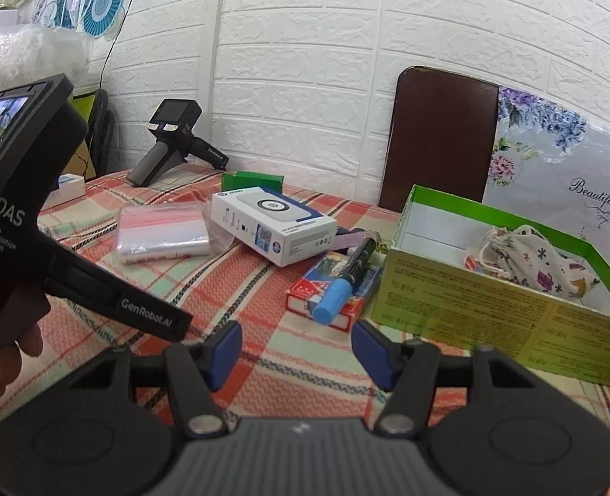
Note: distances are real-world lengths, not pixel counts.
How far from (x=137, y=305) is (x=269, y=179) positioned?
269 millimetres

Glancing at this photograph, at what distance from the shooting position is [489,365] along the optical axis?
0.078 meters

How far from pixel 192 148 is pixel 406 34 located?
430 millimetres

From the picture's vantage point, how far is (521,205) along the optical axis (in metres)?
0.443

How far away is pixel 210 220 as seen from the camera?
331 millimetres

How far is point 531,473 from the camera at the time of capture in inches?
1.36

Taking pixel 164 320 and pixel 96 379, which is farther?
pixel 164 320

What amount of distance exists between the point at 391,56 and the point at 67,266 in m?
0.533

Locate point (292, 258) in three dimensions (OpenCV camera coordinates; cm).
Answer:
(-1.1, 0.9, 29.3)

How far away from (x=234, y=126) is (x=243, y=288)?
437mm

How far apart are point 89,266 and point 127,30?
0.830 metres

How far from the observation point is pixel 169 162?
1.798ft

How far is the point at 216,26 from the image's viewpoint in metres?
0.530

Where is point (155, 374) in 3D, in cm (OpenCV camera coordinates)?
(-4.2, 3.6, 8.0)

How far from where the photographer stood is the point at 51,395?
2.02 inches

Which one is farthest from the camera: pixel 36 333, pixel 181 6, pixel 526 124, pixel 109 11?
pixel 109 11

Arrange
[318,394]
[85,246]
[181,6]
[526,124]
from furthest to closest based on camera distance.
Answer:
[181,6] → [526,124] → [85,246] → [318,394]

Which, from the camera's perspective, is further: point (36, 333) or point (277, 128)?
point (277, 128)

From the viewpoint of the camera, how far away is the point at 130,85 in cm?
66.1

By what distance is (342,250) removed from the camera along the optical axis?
348 millimetres

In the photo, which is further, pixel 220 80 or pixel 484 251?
pixel 220 80

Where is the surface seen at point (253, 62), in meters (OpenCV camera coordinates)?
(-0.096, -0.355, 0.544)

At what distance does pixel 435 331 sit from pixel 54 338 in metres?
0.297
